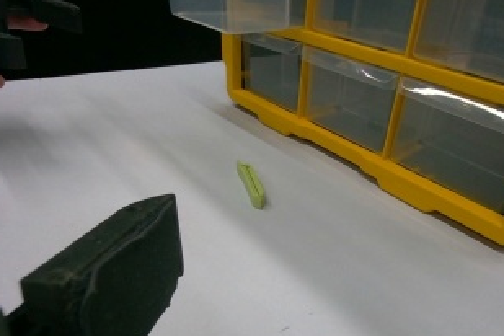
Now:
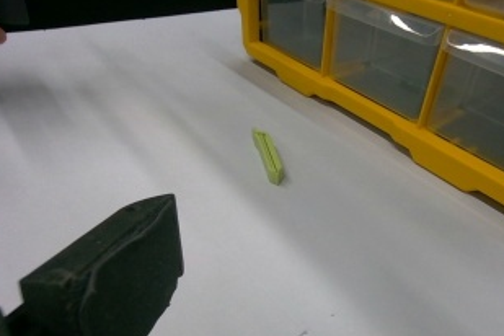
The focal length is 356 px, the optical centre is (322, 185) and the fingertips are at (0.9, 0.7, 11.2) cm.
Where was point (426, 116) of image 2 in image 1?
[389, 149]
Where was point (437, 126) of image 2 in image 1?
[400, 157]
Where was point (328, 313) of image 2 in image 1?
[308, 312]
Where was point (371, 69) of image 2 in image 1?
[341, 111]
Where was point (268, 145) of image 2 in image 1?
[252, 176]
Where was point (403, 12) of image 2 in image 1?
[366, 63]
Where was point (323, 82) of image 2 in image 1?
[300, 122]
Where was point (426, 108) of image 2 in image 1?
[389, 142]
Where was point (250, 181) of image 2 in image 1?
[235, 207]
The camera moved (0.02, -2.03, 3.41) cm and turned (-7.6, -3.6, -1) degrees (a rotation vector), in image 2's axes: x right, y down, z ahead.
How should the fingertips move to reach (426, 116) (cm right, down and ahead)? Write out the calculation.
Match in image 1: (389, 149)
Lens distortion: small
With the camera's turn undone = (389, 149) rotated by (7.6, 3.6, 1) degrees = (415, 101)
Disparity in y = 101 - 116 = -15 px
Pixels from centre = 101 - 185 = -84 px
Depth = (focal length · move down - pixels from centre · move ahead) / disparity = (356 · (-2.03) - (-84) · 3.41) / (-15) = (-722.68 - (-286.44)) / (-15) = -436.24 / (-15) = 29.1 cm
Right of the camera = (x - centre x) · depth / focal length = (426 - 322) · 29.1 / 356 = 8.5 cm
Down from the camera = (y - centre y) · depth / focal length = (116 - 185) · 29.1 / 356 = -5.6 cm
From the fingertips = (right, down, depth) - fingertips = (8.5, -5.6, 29.1) - (0.9, 0.7, 11.2) = (7.6, -6.3, 17.9) cm
Is that point where the fingertips would close? no
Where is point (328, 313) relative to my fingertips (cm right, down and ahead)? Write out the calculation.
Match in image 1: (308, 312)
Lens distortion: small
With the camera's turn undone = (308, 312) rotated by (7.6, 3.6, 1) degrees = (329, 261)
Disparity in y = 261 - 313 = -52 px
Pixels from centre = 261 - 185 = 76 px
Depth = (focal length · move down - pixels from centre · move ahead) / disparity = (356 · (-2.03) - 76 · 3.41) / (-52) = (-722.68 - 259.16) / (-52) = -981.84 / (-52) = 18.9 cm
Right of the camera = (x - centre x) · depth / focal length = (328 - 322) · 18.9 / 356 = 0.3 cm
Down from the camera = (y - centre y) · depth / focal length = (313 - 185) · 18.9 / 356 = 6.8 cm
From the fingertips = (right, down, depth) - fingertips = (0.3, 6.8, 18.9) - (0.9, 0.7, 11.2) = (-0.6, 6.1, 7.7) cm
Is that point where the fingertips would close? no
